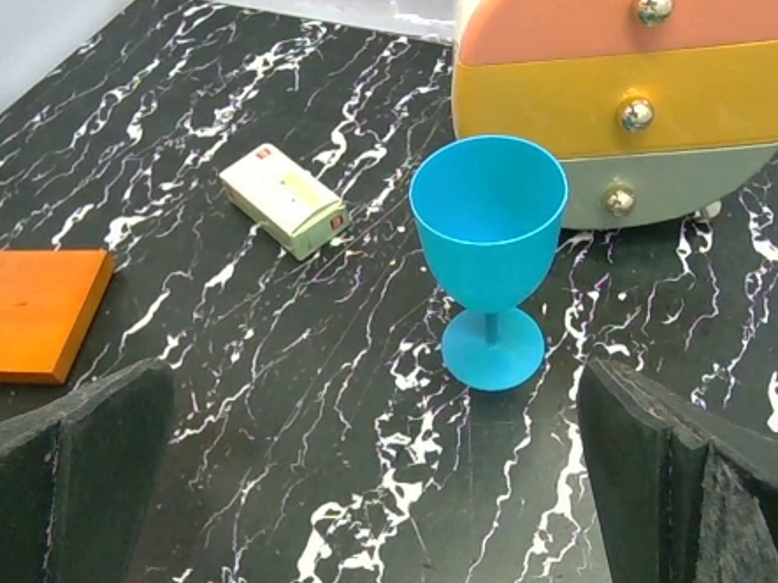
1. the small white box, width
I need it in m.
0.059 metres
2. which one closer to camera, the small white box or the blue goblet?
the blue goblet
